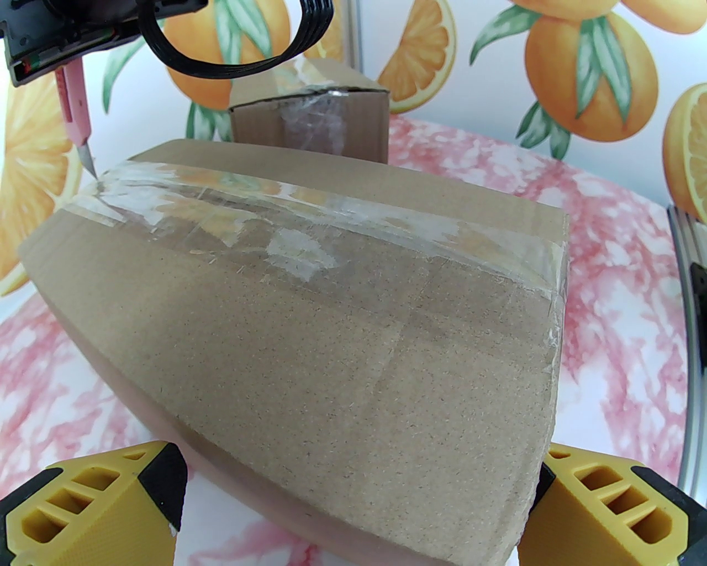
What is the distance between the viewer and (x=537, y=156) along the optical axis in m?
0.569

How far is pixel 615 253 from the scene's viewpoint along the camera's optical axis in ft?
1.196

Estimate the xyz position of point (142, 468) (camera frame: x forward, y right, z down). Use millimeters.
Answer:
(70, -48, 44)

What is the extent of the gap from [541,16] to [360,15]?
1.296 feet

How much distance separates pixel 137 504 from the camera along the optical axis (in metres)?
0.063

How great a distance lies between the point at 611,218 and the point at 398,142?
0.373 meters

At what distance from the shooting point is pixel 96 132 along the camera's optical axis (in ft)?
1.286

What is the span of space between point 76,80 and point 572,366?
38.7cm

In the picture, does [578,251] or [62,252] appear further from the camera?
[578,251]

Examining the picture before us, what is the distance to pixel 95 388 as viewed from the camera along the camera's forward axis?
0.866 feet

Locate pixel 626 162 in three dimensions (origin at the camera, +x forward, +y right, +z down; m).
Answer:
(0.502, 0.525, -0.227)

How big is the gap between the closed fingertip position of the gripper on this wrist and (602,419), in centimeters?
24.9

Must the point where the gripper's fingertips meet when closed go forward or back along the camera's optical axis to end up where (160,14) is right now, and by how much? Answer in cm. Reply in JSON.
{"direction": "forward", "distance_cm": 1.8}

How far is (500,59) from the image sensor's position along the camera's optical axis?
1.820 ft

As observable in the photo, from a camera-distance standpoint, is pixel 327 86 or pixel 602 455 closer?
pixel 602 455

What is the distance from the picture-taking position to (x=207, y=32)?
451 mm

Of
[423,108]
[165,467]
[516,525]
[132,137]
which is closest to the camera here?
[516,525]

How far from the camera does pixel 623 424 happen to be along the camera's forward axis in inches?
8.31

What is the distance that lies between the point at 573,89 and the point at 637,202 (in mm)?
231

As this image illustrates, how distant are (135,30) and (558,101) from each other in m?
0.684

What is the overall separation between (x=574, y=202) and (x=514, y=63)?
30.7cm

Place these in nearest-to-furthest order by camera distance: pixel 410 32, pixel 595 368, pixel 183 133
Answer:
1. pixel 595 368
2. pixel 183 133
3. pixel 410 32

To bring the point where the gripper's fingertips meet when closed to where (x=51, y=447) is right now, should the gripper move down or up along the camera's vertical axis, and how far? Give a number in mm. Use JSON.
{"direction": "down", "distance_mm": 94}

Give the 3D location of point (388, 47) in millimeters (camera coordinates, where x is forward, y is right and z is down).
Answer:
(678, 97, -513)

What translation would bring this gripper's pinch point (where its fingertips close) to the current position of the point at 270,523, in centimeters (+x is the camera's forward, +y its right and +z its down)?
(9.9, -4.0, 10.1)

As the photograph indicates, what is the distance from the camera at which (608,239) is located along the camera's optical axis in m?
0.386
